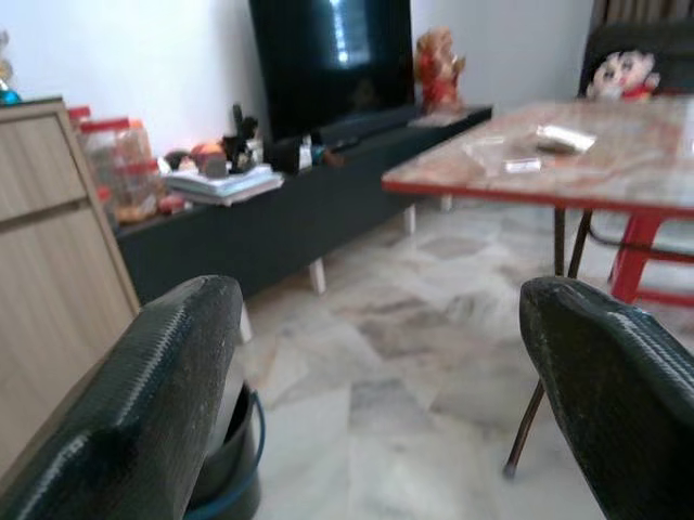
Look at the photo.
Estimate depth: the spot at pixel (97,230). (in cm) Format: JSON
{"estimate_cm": 84.9}
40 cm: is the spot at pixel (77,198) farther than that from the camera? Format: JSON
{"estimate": true}
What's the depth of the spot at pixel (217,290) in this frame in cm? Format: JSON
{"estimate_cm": 8.8}
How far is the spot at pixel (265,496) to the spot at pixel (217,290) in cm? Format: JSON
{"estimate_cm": 105.8}
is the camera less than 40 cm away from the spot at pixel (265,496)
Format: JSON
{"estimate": false}
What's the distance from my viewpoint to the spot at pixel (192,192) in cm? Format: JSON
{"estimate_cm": 122.7}
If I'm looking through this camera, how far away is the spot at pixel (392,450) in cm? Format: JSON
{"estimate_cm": 107.2}
